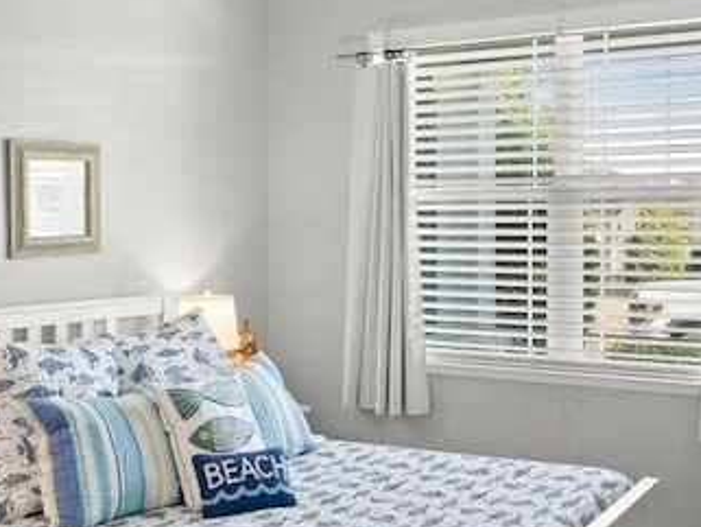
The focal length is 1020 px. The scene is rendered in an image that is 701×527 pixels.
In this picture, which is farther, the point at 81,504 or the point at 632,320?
the point at 632,320

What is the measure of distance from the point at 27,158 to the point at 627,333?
7.62ft

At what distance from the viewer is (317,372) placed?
474cm

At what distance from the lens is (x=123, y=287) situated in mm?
4012

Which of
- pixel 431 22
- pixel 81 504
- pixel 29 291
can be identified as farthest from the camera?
pixel 431 22

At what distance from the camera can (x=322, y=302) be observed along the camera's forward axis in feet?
15.4

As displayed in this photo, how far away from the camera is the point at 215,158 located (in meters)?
4.48

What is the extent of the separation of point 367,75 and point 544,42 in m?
0.80

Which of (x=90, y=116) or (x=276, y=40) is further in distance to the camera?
(x=276, y=40)

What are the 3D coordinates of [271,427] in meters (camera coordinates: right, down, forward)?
(-0.25, 0.53, 3.33)

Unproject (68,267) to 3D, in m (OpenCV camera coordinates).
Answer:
(-1.03, 0.01, 3.78)

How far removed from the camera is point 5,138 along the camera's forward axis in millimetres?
3520

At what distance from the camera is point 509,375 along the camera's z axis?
13.8 feet

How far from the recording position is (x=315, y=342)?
4732mm

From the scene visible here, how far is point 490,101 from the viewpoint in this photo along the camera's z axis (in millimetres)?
4233

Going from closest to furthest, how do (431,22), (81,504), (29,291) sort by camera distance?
(81,504) → (29,291) → (431,22)

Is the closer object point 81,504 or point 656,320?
point 81,504

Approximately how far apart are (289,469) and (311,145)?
1.86 metres

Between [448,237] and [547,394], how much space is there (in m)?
0.78

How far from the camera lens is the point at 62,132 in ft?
12.3

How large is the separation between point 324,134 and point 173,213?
817mm

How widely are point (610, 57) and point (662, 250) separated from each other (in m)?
0.78

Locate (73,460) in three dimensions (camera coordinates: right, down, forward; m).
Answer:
(-0.71, 0.51, 2.69)
